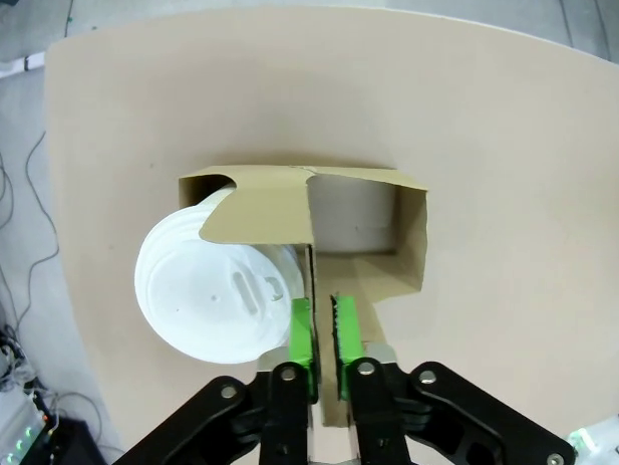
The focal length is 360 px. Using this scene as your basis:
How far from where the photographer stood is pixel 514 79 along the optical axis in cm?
31.3

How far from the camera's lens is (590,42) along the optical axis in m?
1.067

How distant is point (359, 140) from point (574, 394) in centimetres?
52.9

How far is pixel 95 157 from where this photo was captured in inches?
12.74

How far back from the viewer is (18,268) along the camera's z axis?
1.307m

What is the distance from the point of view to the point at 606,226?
1.179 ft

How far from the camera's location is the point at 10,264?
4.267 feet

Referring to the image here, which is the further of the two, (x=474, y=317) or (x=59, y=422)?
(x=59, y=422)

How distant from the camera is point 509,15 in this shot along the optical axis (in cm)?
106.4

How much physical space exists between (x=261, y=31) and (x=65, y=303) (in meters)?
1.565

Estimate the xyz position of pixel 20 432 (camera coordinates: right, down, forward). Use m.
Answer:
(-1.563, 1.081, 1.292)

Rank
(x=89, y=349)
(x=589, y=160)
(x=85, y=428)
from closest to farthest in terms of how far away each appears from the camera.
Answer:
1. (x=589, y=160)
2. (x=89, y=349)
3. (x=85, y=428)

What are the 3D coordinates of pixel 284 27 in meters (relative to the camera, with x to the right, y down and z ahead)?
(-0.023, -0.188, 0.298)

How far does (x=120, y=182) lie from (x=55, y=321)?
4.969 feet

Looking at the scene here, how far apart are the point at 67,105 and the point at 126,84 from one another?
76mm

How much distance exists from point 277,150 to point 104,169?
0.588 feet

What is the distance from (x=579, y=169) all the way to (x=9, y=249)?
196.1 centimetres

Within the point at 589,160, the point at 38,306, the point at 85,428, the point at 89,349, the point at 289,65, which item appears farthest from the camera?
the point at 85,428

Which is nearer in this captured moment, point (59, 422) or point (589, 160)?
point (589, 160)

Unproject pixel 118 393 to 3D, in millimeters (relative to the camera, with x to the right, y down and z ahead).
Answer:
(-250, 211, 401)

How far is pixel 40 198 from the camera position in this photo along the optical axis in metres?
1.232

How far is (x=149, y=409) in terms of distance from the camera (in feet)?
1.340

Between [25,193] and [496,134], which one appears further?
[25,193]
